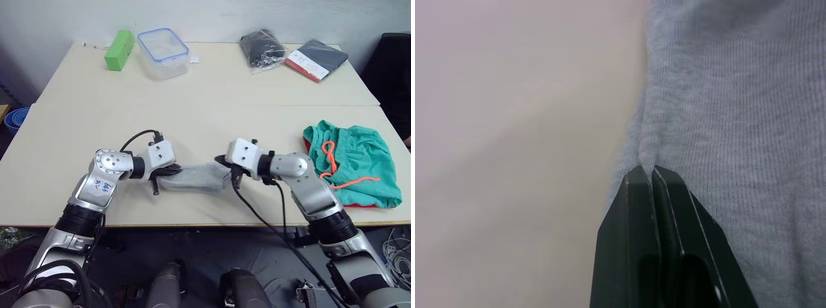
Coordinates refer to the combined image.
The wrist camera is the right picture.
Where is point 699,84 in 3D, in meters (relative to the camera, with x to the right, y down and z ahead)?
(0.032, -0.028, 0.101)

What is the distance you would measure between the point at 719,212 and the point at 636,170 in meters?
0.031

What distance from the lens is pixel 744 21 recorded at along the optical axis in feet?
0.341

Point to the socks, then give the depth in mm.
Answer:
(736, 116), 95 mm

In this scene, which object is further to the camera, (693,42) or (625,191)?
(693,42)

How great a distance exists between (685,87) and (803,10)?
4.9 cm

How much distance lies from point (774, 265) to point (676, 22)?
99 millimetres

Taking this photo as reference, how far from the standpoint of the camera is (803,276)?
0.070 metres

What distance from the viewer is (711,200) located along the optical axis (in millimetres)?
85

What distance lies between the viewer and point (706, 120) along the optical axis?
0.318 ft

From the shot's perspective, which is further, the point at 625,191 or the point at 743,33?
the point at 743,33

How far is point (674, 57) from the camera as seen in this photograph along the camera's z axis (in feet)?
0.343

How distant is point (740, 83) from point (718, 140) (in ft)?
0.082

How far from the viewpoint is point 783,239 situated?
75mm

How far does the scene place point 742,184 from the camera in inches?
3.35

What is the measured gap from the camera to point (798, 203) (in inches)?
3.02

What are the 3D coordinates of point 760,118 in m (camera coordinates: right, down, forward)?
(0.051, -0.013, 0.092)
